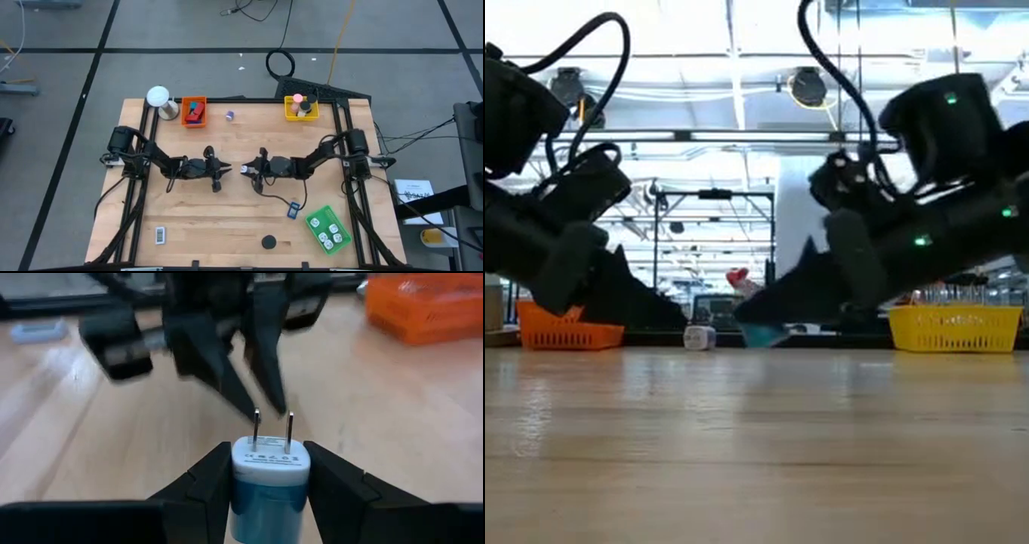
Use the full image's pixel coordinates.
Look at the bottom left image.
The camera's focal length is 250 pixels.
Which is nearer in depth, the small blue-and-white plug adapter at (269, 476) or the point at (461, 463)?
Should be the small blue-and-white plug adapter at (269, 476).
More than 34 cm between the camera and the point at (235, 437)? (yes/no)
No
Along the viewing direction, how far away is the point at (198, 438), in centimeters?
Roughly 19.1 cm.
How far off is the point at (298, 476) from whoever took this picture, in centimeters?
It's roughly 8.4 cm from the lens.
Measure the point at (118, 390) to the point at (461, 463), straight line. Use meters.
About 0.292 m apart.
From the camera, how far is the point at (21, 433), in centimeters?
Roughly 20.0 cm from the viewpoint.
